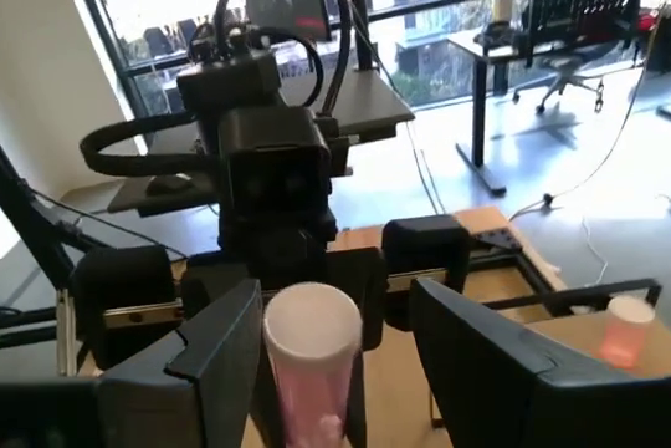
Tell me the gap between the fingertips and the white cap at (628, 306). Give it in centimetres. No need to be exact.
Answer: 30 cm
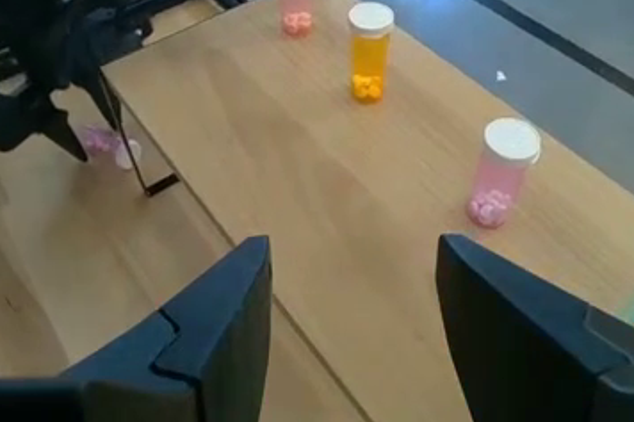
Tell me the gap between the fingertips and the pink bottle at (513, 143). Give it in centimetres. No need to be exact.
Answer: 19 cm
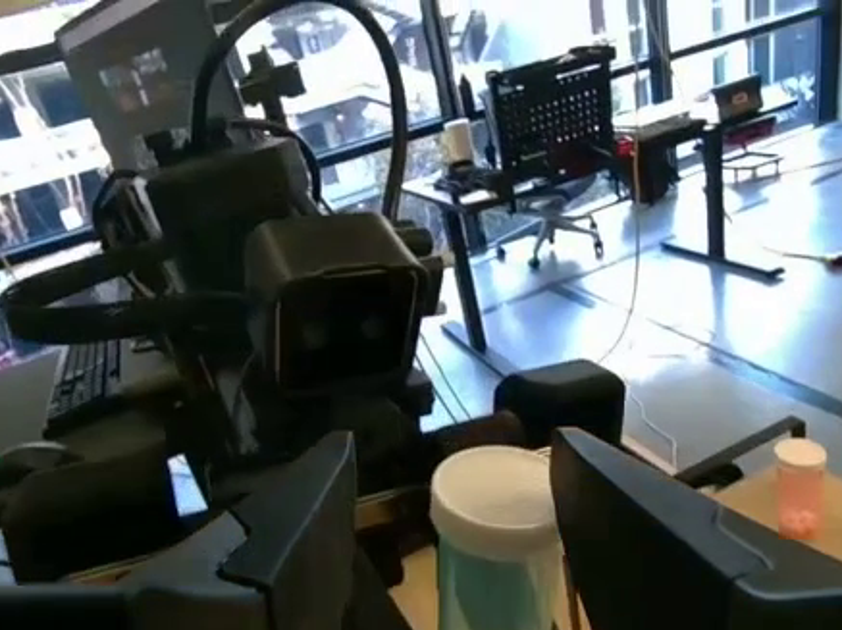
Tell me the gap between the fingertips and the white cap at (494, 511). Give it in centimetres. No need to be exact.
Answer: 1 cm
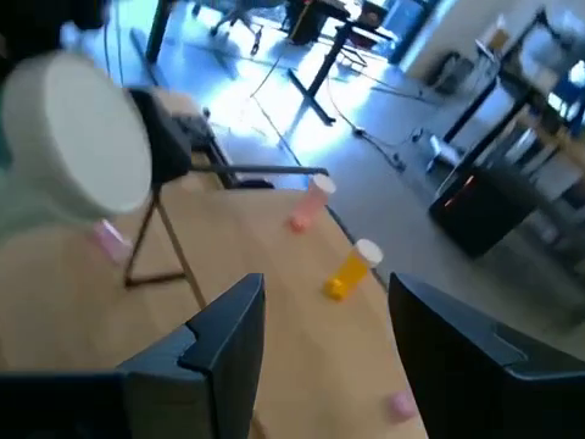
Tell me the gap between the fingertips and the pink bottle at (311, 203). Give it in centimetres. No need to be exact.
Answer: 29 cm
